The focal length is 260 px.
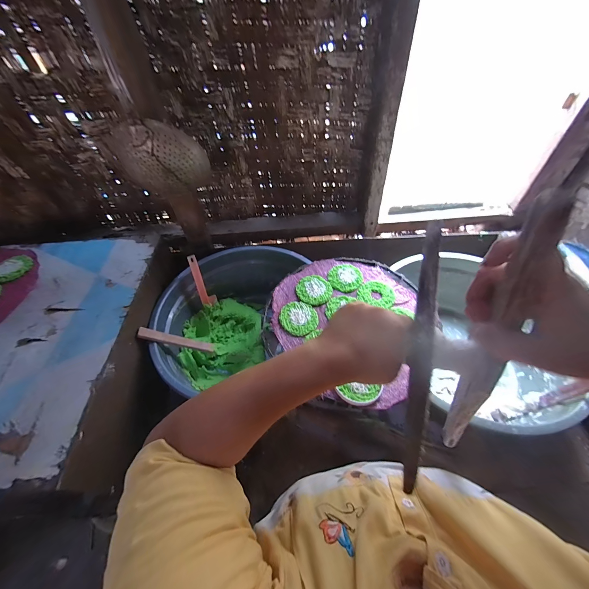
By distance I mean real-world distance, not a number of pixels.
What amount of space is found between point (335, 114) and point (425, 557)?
791mm

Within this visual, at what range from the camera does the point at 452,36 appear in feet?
2.590

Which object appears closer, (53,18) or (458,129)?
(53,18)

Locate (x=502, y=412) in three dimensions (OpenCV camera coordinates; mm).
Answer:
(438, 249, 552)

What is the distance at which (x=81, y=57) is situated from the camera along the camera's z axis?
538 millimetres

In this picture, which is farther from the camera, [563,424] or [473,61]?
[473,61]

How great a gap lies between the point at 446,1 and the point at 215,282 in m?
1.026

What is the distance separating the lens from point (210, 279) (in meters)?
0.749

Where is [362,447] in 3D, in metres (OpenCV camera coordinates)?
(0.139, 0.314, 0.539)

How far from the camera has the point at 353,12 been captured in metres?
0.517

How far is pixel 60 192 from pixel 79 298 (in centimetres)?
43.7

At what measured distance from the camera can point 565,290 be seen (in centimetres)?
17.4

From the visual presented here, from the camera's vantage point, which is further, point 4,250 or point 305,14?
point 4,250

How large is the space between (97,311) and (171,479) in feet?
1.455

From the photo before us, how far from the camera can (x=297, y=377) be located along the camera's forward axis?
0.251 meters

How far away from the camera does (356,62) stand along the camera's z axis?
1.883 feet

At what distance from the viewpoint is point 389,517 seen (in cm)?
25.7

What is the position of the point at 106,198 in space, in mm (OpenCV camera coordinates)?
(-569, -289, 792)

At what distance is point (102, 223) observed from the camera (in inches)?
33.57

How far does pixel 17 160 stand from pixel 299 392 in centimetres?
95.5

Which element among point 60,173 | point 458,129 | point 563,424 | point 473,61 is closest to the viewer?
point 563,424

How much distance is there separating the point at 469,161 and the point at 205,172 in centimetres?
90.8

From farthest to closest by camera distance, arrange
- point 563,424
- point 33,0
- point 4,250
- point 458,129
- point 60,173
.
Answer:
1. point 458,129
2. point 60,173
3. point 4,250
4. point 33,0
5. point 563,424
